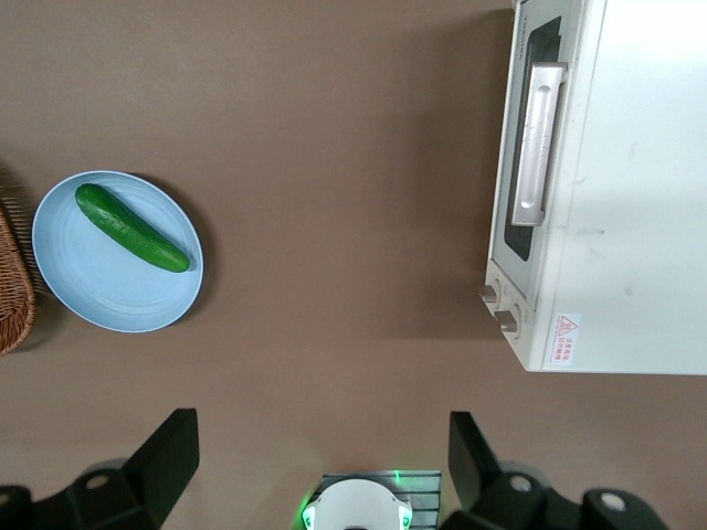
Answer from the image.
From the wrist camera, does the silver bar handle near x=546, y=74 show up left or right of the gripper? right
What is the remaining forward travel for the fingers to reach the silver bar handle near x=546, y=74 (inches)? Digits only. 8.2
